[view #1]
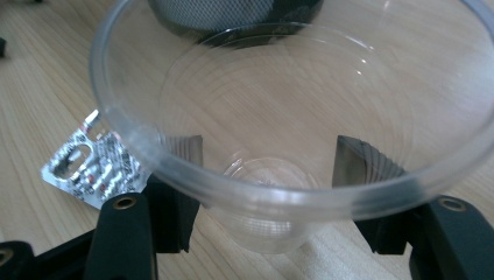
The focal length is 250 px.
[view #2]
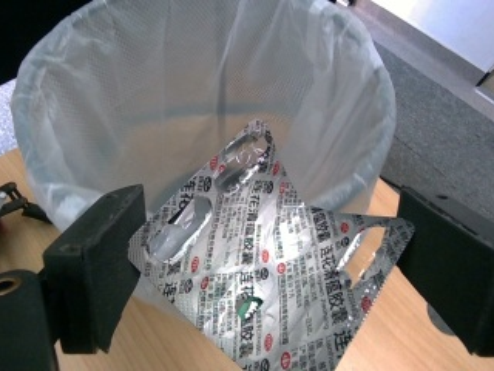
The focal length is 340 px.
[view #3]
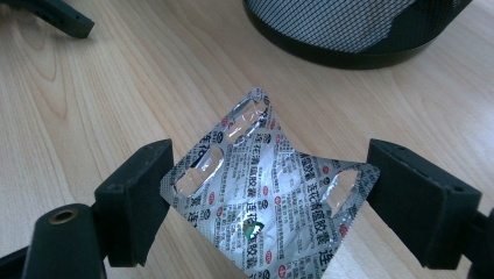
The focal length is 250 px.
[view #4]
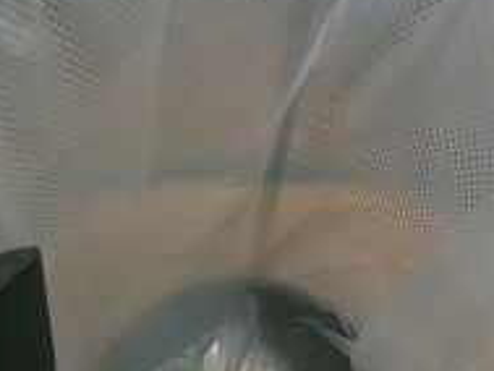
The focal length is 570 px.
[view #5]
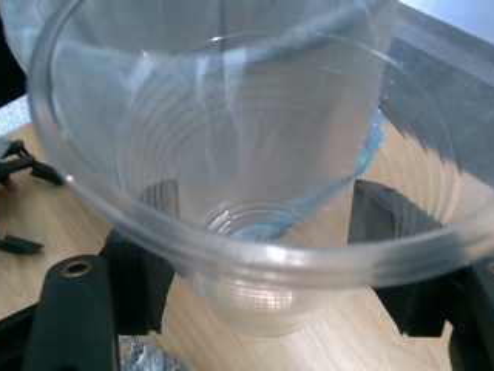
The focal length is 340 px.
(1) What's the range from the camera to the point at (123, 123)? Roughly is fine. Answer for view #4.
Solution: 23 centimetres
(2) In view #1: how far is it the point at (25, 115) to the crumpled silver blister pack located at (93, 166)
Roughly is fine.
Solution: 10 centimetres
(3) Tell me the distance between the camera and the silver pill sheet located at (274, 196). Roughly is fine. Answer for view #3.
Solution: 9 centimetres
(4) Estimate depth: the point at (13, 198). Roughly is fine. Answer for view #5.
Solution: 43 centimetres
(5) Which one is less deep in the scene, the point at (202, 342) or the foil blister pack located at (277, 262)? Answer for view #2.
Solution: the foil blister pack located at (277, 262)
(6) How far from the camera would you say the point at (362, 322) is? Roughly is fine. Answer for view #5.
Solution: 33 centimetres
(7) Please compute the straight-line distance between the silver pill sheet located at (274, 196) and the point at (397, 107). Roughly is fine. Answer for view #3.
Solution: 15 centimetres
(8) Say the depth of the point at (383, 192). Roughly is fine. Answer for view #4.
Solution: 27 centimetres
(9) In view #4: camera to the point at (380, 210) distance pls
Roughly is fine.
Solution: 28 centimetres
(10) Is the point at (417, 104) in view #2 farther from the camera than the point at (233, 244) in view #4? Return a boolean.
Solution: true
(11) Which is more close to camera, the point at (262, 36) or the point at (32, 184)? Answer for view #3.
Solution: the point at (32, 184)
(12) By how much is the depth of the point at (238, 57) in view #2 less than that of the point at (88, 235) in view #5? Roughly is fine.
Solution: 8 centimetres
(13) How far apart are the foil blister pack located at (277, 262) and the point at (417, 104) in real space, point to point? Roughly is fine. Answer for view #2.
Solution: 151 centimetres
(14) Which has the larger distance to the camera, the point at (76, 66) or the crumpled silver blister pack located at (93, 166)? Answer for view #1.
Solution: the point at (76, 66)
